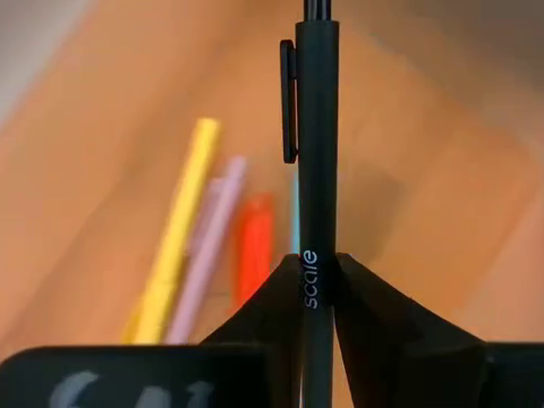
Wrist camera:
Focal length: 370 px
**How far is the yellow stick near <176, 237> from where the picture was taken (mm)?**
approx. 164 mm

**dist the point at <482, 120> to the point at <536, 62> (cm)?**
approx. 4.0 cm

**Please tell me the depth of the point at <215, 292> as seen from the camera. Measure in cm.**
approx. 16.4 cm

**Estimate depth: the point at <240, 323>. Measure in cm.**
approx. 6.6 cm

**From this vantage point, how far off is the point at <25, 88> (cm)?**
approx. 17.1 cm

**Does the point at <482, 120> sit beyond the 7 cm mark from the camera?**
yes

